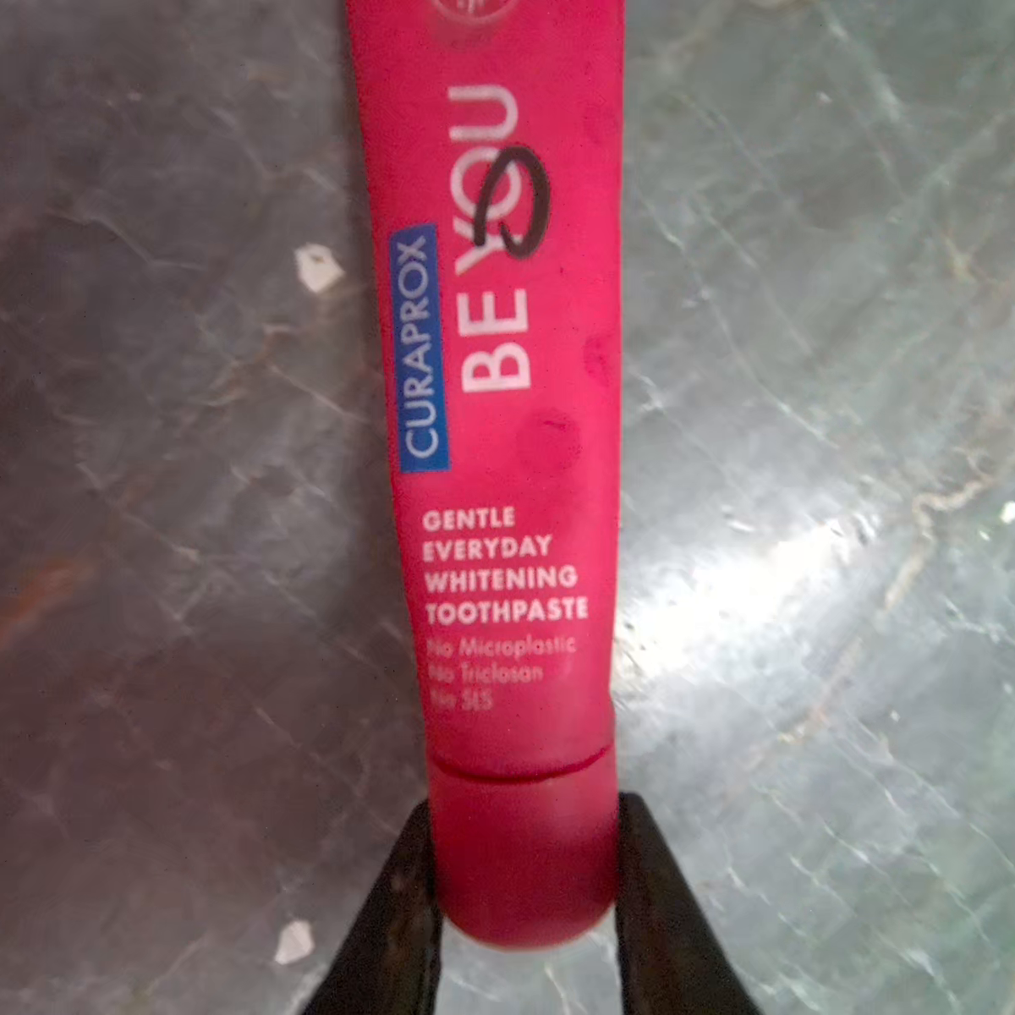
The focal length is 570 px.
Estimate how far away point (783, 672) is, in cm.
11.2
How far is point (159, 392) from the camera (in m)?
0.096
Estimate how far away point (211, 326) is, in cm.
9.5
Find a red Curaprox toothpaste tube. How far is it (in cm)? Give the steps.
Position in the image: (504, 440)
Endpoints: (391, 474), (620, 474)
Size in the image = 620 - 391 = 229 px
Physical size ~ 3.3 cm
Distance from the camera = focal length * physical size / size in the image = 570 * 3.3 / 229 = 8.2 cm
